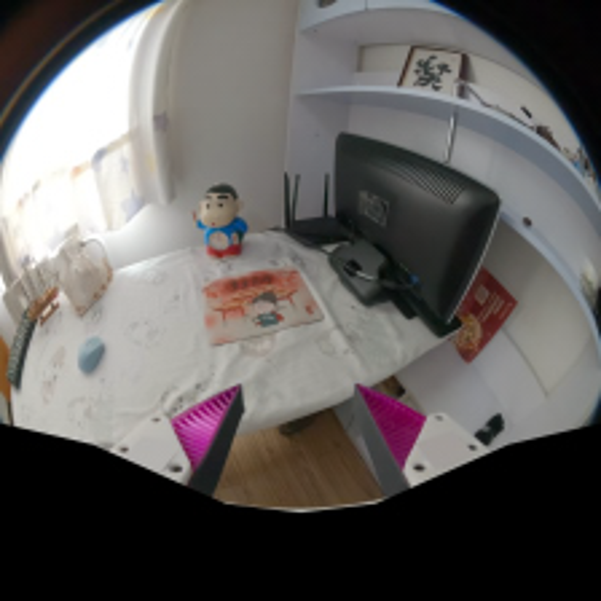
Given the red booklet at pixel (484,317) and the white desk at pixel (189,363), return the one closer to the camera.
The white desk sits closer.

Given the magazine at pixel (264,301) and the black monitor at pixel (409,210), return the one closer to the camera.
The black monitor sits closer.

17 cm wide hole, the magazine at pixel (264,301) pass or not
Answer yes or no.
No

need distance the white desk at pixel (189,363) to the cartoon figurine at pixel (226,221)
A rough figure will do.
Close to 37 cm.

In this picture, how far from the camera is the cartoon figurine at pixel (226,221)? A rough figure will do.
The depth is 58 cm.

